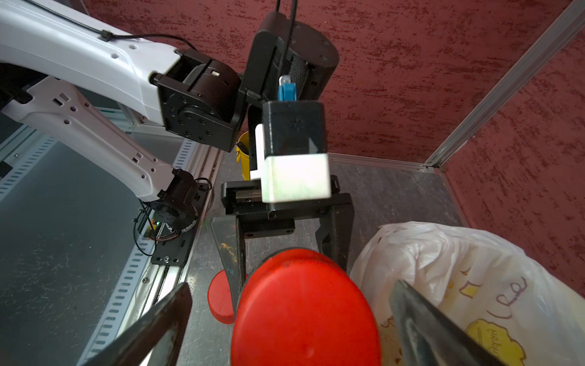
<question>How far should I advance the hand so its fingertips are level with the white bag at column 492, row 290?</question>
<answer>About 3.5 inches.</answer>
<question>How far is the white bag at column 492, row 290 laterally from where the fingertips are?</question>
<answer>Right 8.8 inches.</answer>
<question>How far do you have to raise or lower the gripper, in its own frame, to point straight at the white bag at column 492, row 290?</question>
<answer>Down 4.5 inches.</answer>
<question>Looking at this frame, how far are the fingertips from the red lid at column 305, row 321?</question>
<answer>About 0.5 inches.</answer>
